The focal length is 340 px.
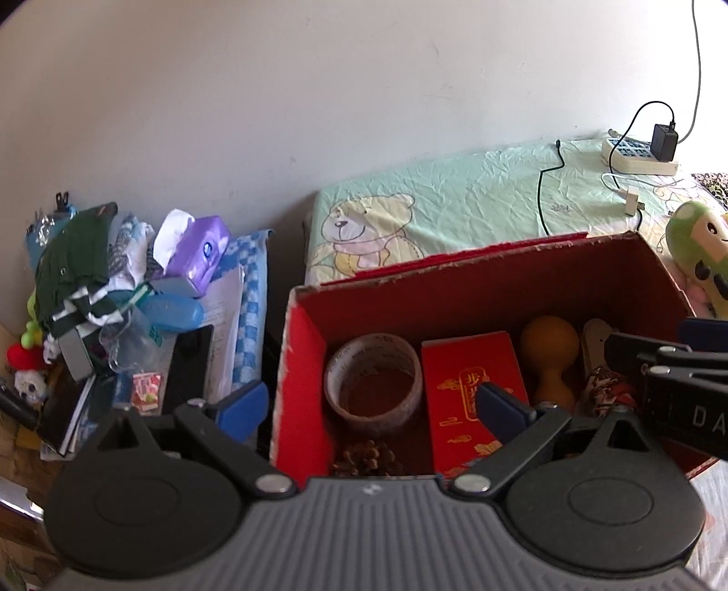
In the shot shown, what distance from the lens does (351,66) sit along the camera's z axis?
0.459 meters

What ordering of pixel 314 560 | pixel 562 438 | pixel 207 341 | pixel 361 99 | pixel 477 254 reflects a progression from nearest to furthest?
pixel 314 560 → pixel 562 438 → pixel 477 254 → pixel 207 341 → pixel 361 99

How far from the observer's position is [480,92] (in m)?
0.505

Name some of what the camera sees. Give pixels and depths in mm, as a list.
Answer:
- purple tissue pack (200, 252): 504 mm
- pine cone (368, 457): 242 mm

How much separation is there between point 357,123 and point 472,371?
0.475 m

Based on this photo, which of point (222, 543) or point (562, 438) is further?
point (562, 438)

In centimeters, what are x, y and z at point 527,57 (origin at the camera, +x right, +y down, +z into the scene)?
(27.4, -44.2, 44.8)

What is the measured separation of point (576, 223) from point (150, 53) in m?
0.749

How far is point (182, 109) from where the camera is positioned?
18.19 inches

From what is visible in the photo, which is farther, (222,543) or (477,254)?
(477,254)

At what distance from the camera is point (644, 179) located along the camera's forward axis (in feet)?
1.455

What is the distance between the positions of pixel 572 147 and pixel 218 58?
67.7cm

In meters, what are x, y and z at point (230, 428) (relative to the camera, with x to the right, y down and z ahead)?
(-0.048, 0.042, 0.099)

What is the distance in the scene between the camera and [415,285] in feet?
0.817

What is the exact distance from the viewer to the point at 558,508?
4.7 cm

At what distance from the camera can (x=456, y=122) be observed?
54.8cm

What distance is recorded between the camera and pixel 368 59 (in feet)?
1.488

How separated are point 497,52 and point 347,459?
63.7 centimetres
